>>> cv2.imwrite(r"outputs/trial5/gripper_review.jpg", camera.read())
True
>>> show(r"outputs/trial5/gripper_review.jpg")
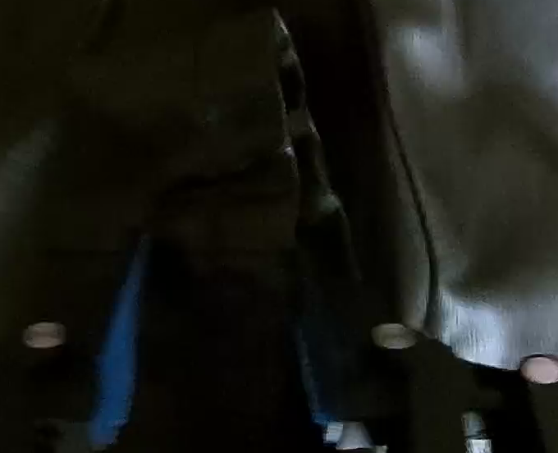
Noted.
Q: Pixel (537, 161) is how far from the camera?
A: 13.7 cm
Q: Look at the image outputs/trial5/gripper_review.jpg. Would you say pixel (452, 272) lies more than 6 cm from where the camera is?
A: yes
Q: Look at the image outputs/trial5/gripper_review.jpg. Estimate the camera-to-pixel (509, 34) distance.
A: 12.7 cm
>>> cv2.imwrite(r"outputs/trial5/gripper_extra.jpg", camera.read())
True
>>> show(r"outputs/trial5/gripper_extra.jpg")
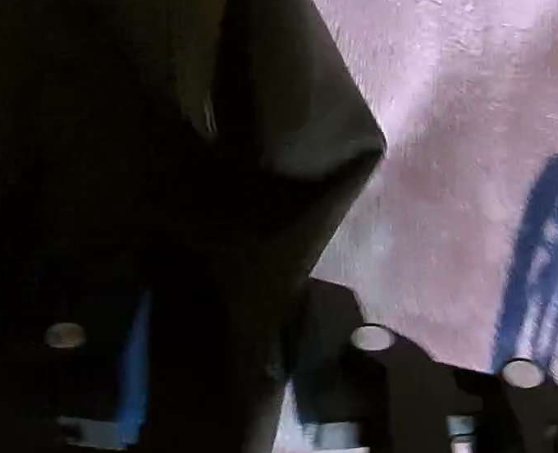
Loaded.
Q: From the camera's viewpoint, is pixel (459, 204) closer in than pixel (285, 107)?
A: no
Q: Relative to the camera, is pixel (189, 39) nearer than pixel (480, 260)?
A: yes
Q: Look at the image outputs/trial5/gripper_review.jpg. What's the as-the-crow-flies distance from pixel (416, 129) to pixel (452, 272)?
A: 4.0 cm
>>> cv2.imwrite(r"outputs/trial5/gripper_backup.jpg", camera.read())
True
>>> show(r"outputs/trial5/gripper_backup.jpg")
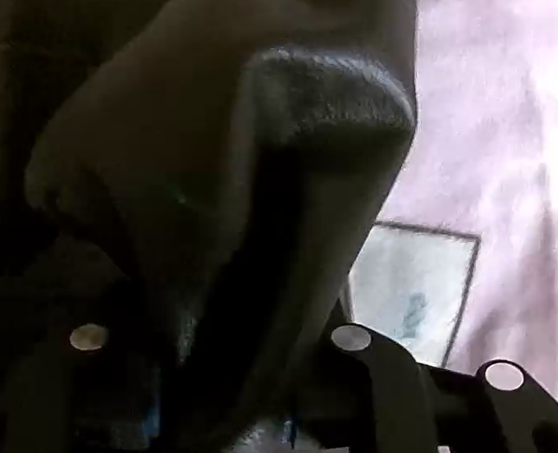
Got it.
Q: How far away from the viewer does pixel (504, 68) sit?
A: 24.4 cm
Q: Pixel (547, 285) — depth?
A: 23.2 cm
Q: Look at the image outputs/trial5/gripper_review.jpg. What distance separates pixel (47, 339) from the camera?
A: 7.7 cm
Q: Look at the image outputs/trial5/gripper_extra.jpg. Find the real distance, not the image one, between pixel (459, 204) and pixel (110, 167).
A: 10.6 cm
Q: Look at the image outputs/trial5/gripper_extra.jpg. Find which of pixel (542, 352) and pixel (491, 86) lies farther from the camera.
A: pixel (542, 352)
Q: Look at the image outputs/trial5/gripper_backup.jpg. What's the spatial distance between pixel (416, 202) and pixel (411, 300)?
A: 5.0 cm
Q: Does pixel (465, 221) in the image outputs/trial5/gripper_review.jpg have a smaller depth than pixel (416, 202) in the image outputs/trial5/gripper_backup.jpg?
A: yes
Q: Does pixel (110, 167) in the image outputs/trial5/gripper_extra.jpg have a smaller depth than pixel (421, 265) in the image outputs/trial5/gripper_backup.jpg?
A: yes
